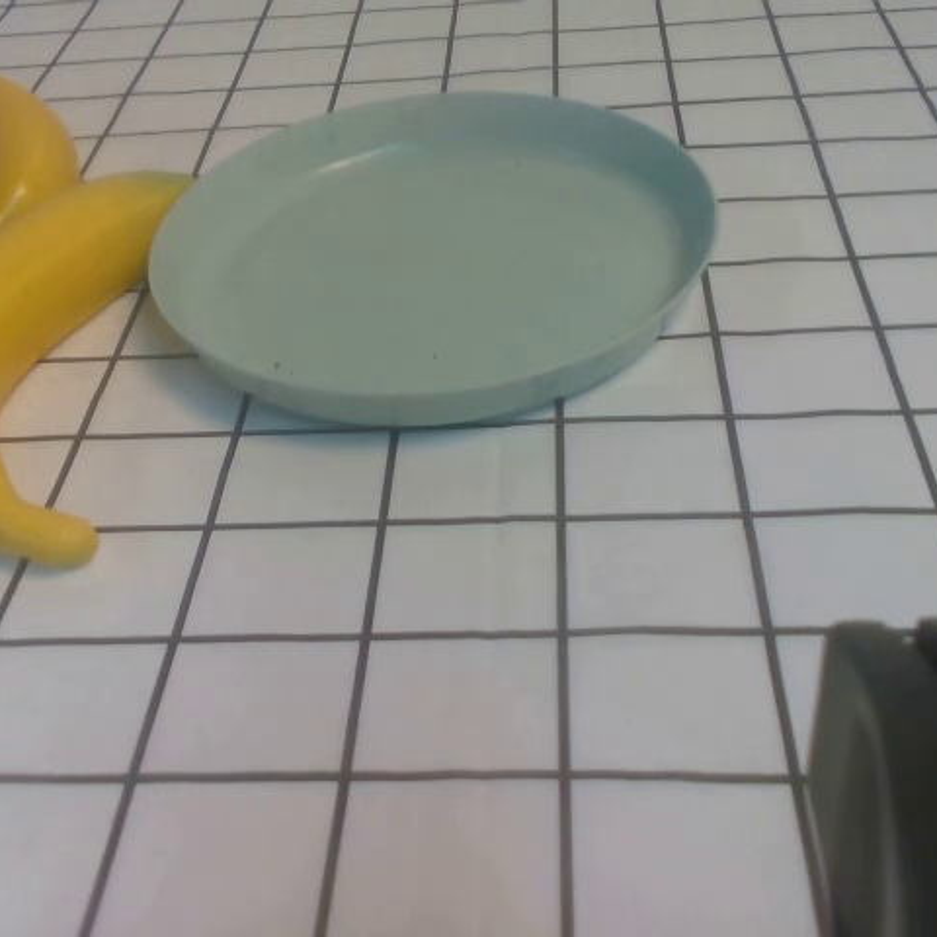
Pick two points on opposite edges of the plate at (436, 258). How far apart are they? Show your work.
Physical span ≈ 17.9 cm
Opposite edges: (151, 259), (707, 259)
Span in the image = 707 - 151 = 556 px
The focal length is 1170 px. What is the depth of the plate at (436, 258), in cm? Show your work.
Distance = focal length × physical span / span in the image = 1170 × 17.9 / 556 = 37.7 cm
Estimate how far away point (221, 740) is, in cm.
26.9
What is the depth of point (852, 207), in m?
0.418
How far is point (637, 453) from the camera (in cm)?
33.2
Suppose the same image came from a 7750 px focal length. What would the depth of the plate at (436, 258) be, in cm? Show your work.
Distance = focal length × physical span / span in the image = 7750 × 17.9 / 556 = 249.5 cm
